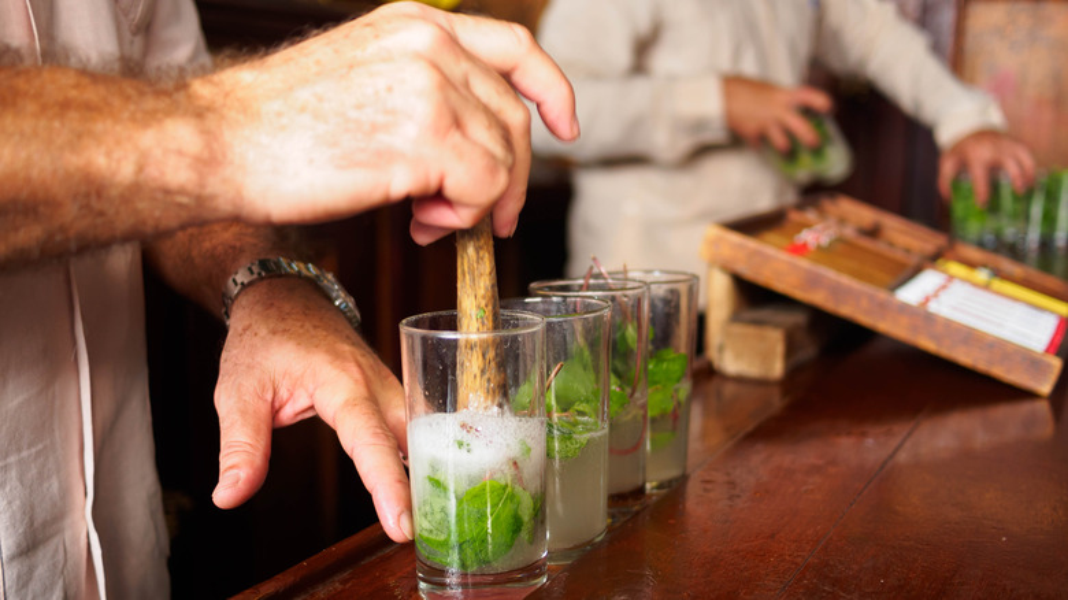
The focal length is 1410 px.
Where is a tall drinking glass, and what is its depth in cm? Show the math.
Location: (477, 454)
Opposite edges: (455, 311), (482, 588)
Span in pixels = √((482 - 455)² + (588 - 311)²) = 278 px
Real span ≈ 12.7 cm
Distance = focal length × real span / span in pixels = 1410 × 12.7 / 278 = 64.4 cm
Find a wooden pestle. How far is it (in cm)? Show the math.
Location: (478, 319)
Opposite edges: (475, 225), (481, 410)
Span in pixels = √((481 - 475)² + (410 - 225)²) = 185 px
Real span ≈ 8.6 cm
Distance = focal length × real span / span in pixels = 1410 × 8.6 / 185 = 65.5 cm
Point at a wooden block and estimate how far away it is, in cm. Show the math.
Location: (767, 341)
Opposite edges: (715, 358), (815, 326)
Span in pixels = √((815 - 715)² + (358 - 326)²) = 105 px
Real span ≈ 8.5 cm
Distance = focal length × real span / span in pixels = 1410 × 8.5 / 105 = 114.1 cm
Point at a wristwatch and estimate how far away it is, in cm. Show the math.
Location: (289, 270)
Opposite edges: (230, 276), (351, 296)
Span in pixels = √((351 - 230)² + (296 - 276)²) = 123 px
Real span ≈ 7.1 cm
Distance = focal length × real span / span in pixels = 1410 × 7.1 / 123 = 81.4 cm
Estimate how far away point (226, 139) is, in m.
0.576
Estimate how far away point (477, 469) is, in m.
0.637
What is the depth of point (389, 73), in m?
0.587
